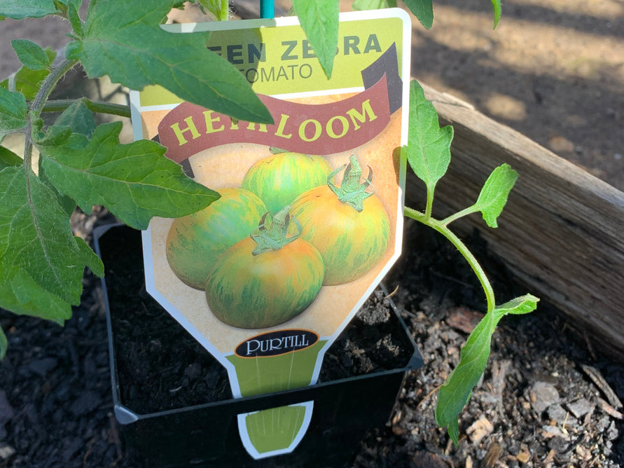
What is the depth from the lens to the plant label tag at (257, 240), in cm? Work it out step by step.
Opposite edges: (260, 19), (293, 452)
True size across the view: about 14.3 cm
Apparent size = sqrt((293 - 260)^2 + (452 - 19)^2) = 434 px
Focal length: about 800 px
Depth = focal length * true size / apparent size = 800 * 14.3 / 434 = 26.4 cm
